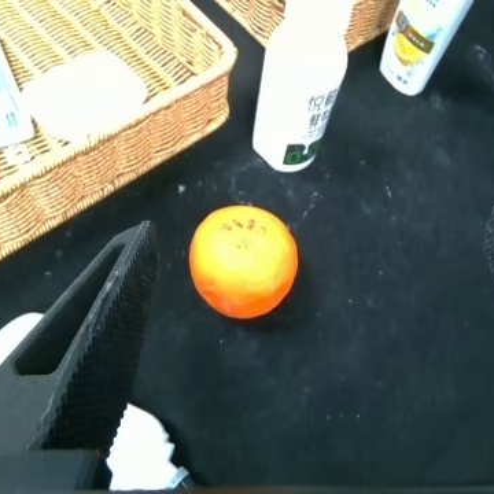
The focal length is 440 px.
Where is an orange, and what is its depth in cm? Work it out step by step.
Location: (243, 247)
Edges: (243, 206), (243, 317)
Apparent size = 317 − 206 = 111 px
Actual size ≈ 7.2 cm
Depth = focal length × actual size / apparent size = 440 × 7.2 / 111 = 28.5 cm
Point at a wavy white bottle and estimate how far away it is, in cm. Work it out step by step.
Location: (308, 52)
Edges: (262, 77), (338, 89)
Apparent size = √((338 − 262)² + (89 − 77)²) = 77 px
Actual size ≈ 5.6 cm
Depth = focal length × actual size / apparent size = 440 × 5.6 / 77 = 32.0 cm
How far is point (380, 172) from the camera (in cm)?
40.2
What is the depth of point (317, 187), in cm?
38.4
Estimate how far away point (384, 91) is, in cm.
45.0
